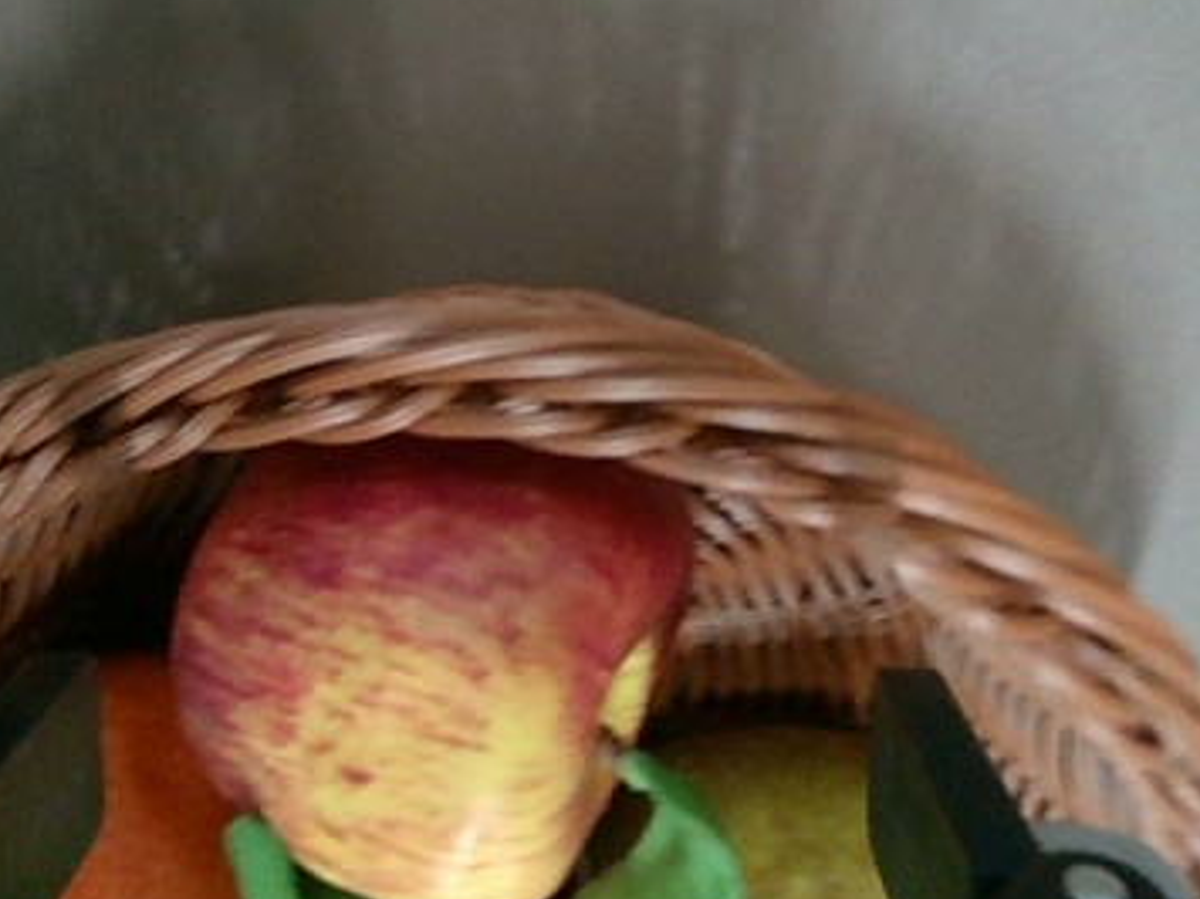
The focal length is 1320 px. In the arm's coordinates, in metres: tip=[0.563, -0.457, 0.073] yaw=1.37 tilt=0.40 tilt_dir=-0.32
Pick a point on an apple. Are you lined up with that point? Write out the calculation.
Apple: at (427, 670)
Going straight down, the gripper lands at: (486, 753)
Gap right in the picture ≈ -0.007 m
Gap up in the picture ≈ 0.013 m
Picture right, in the arm's axes = (cos(yaw), sin(yaw)) = (cos(1.37), sin(1.37)) = (0.199, 0.980)
Picture up, in the arm's axes = (-sin(yaw), cos(yaw)) = (-0.980, 0.199)
Move = gap right × picture right + gap up × picture up = -0.007 × (0.199, 0.980) + 0.013 × (-0.980, 0.199) = (-0.014, -0.004) m
Goal = tip + move = (0.563, -0.457) + (-0.014, -0.004) = (0.549, -0.461) m
Length of the move = √((-0.014)² + (-0.004)²) = 0.015 m
Lined up (within 0.02 m)? 0.015 < 0.02, so yes
